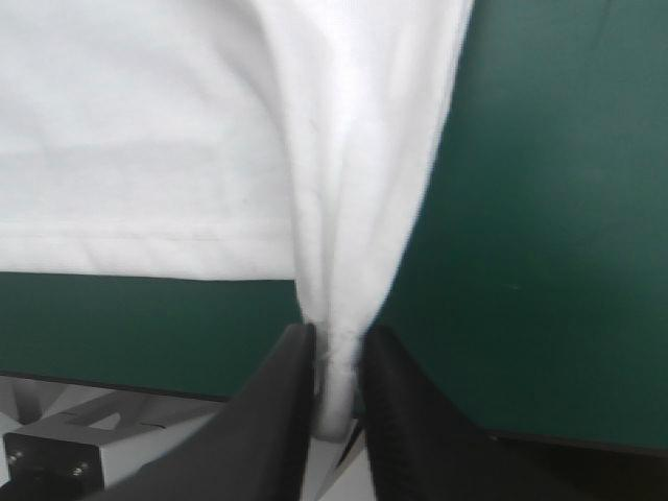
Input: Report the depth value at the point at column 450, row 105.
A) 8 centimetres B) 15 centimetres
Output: B) 15 centimetres
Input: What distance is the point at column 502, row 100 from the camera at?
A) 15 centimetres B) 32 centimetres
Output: A) 15 centimetres
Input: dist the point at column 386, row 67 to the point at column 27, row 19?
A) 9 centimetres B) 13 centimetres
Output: B) 13 centimetres
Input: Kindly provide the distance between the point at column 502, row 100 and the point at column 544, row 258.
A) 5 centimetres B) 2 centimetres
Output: A) 5 centimetres
